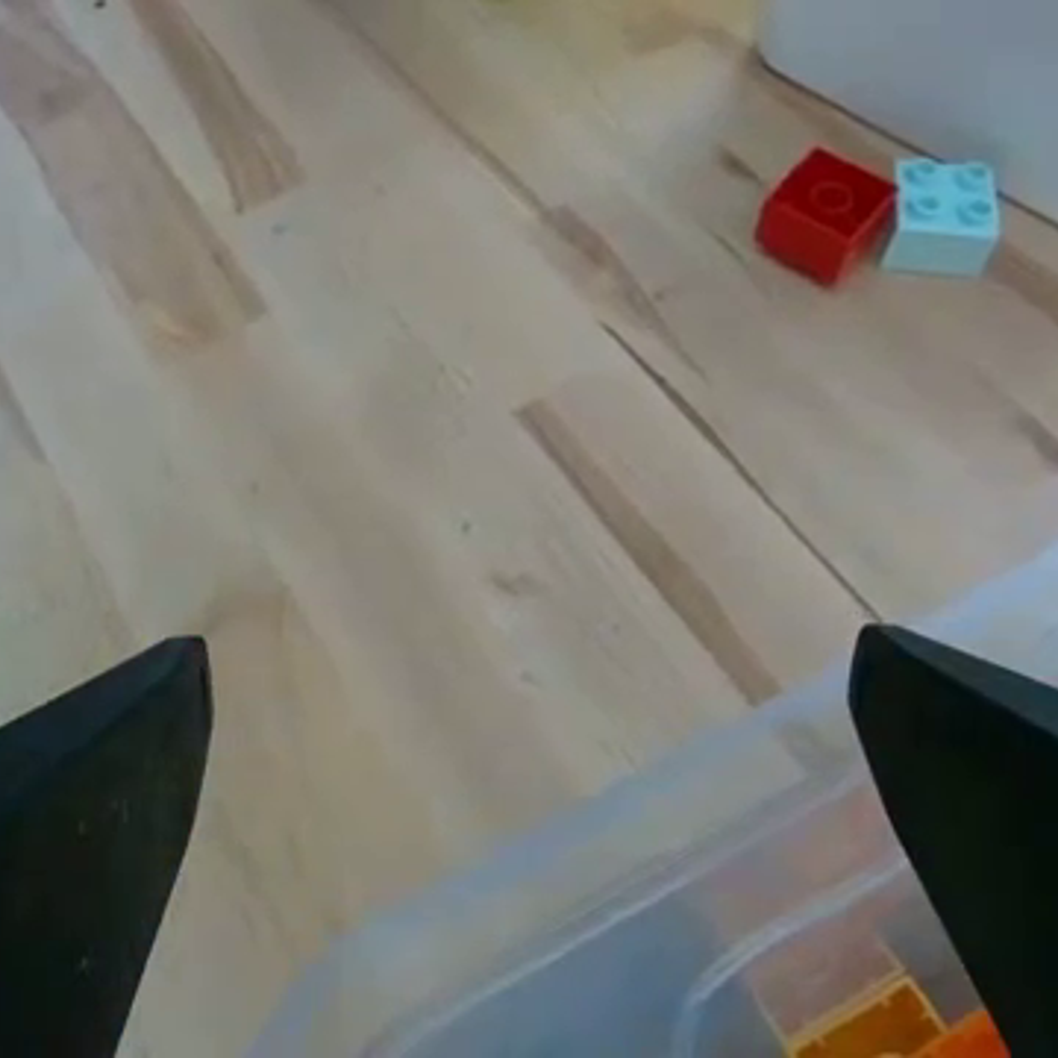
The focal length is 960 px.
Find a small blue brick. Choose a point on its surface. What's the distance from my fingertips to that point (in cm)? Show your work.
Where the fingertips would meet: at (559, 689), depth: about 10.9 cm
Small blue brick: at (944, 239), depth: about 30.6 cm
Ahead = object depth - fingertip depth = 30.6 - 10.9 = 19.7 cm
Right of the fingertips: about 14.3 cm
Down from the fingertips: about -11.0 cm
Distance = sqrt(ahead^2 + right^2 + down^2) = sqrt(19.7^2 + 14.3^2 + (-11.0)^2) = 26.7 cm
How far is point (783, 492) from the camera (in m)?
0.286
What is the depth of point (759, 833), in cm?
24.2
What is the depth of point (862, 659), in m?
0.108
